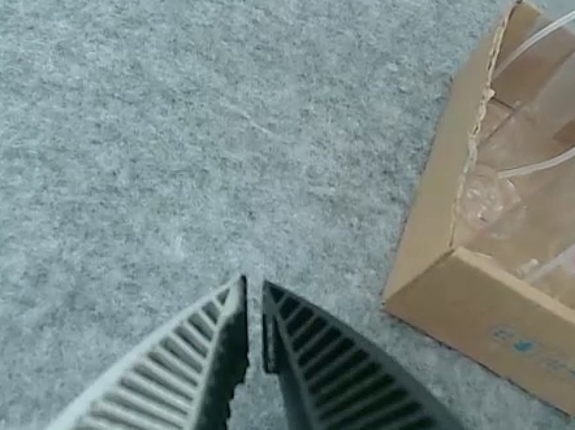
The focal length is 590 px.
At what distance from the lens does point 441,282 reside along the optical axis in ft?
0.590

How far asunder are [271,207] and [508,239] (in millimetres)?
86

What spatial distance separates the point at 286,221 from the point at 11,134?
0.314 feet

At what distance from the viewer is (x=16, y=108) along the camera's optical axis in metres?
0.204

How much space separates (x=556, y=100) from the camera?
21.9 centimetres

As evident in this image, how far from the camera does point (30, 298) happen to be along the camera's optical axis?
177mm

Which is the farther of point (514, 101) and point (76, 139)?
point (514, 101)

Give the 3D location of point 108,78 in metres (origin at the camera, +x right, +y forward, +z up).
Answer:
(-0.065, 0.218, 0.050)

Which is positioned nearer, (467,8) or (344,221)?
(344,221)

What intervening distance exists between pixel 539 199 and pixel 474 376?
2.55 inches

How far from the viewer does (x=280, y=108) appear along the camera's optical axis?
0.232 m

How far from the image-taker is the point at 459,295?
18.1 cm

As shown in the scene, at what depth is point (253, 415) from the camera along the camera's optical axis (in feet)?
0.581

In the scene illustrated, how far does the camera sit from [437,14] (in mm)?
285

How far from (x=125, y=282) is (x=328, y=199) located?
0.256ft

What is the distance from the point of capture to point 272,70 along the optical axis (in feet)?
0.786

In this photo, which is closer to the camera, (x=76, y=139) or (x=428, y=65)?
(x=76, y=139)

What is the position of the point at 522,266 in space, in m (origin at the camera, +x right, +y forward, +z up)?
(0.083, 0.204, -0.018)

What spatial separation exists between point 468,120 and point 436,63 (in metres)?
0.063

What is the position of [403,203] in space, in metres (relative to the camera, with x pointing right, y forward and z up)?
(0.045, 0.227, 0.005)

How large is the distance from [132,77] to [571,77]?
0.161 metres
